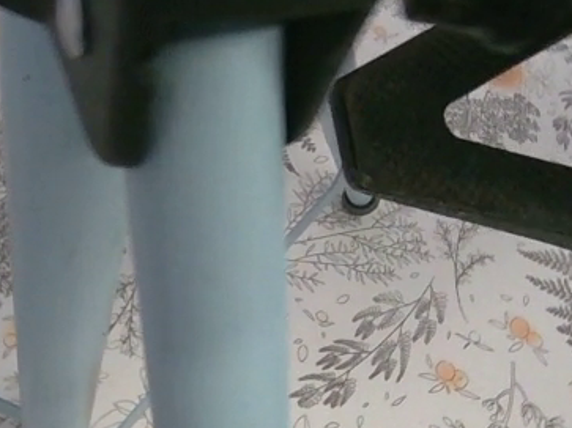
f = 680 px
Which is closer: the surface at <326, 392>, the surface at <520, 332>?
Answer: surface at <326, 392>
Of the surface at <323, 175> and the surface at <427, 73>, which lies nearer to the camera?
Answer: surface at <427, 73>
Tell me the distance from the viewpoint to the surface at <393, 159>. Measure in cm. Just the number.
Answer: 9.3
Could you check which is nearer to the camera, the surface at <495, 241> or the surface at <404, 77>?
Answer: surface at <404, 77>
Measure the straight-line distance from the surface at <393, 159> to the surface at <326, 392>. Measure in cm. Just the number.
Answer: 23.7
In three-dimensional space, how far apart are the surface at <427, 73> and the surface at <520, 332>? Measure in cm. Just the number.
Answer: 30.5
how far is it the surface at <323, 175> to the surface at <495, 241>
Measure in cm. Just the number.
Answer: 10.7
